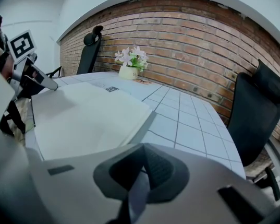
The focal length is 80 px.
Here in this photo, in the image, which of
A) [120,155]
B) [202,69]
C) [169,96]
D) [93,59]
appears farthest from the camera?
[93,59]

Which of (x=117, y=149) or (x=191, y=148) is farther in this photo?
(x=191, y=148)

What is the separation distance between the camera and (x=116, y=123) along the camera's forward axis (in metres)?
0.15

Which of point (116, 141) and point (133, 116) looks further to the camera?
point (133, 116)

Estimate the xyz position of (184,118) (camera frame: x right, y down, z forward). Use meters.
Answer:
(0.125, 0.019, 0.202)

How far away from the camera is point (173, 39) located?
0.37 metres

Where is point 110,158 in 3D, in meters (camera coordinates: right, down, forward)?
(-0.028, 0.045, 0.068)

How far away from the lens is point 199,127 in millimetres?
177

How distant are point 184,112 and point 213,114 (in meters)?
0.17

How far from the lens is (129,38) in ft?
1.60

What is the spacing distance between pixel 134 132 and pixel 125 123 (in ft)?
0.08

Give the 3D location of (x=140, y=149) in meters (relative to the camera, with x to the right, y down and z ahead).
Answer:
(0.000, 0.048, 0.097)

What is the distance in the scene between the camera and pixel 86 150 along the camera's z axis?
112 mm

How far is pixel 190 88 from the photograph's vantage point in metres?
0.46

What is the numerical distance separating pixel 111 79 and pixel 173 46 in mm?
452

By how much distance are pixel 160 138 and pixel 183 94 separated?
0.38 m

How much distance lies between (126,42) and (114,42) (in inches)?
5.52

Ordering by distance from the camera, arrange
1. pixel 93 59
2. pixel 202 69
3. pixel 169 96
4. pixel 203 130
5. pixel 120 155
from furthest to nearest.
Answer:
pixel 93 59 > pixel 202 69 > pixel 169 96 > pixel 203 130 > pixel 120 155

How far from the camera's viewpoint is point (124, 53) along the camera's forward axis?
0.36 meters

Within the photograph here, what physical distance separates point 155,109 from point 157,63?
1.451 feet

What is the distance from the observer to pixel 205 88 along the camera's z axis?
1.334 ft

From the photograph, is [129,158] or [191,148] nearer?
[129,158]

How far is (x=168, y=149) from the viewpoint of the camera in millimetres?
89
